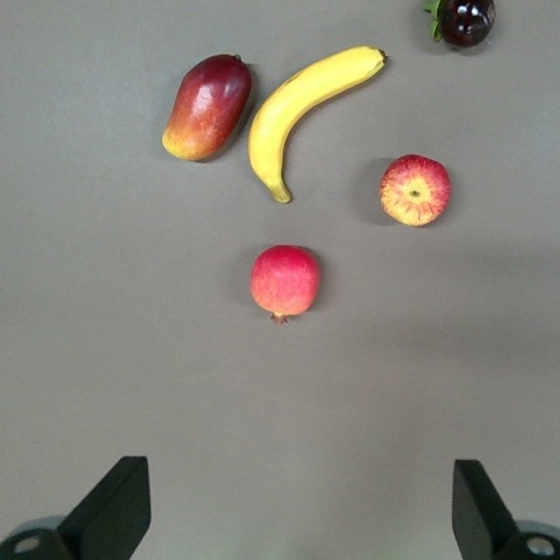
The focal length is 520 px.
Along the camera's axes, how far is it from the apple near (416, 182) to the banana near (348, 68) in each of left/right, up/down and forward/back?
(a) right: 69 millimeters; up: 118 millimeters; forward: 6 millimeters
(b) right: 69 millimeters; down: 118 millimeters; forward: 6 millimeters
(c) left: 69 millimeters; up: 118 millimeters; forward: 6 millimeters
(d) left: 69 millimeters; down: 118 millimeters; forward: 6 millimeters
(c) left: 69 millimeters; up: 118 millimeters; forward: 6 millimeters
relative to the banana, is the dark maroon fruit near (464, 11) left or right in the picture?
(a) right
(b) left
(a) right
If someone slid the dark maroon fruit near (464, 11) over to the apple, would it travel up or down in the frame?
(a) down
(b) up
(a) down
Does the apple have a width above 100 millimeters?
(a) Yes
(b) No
(b) No
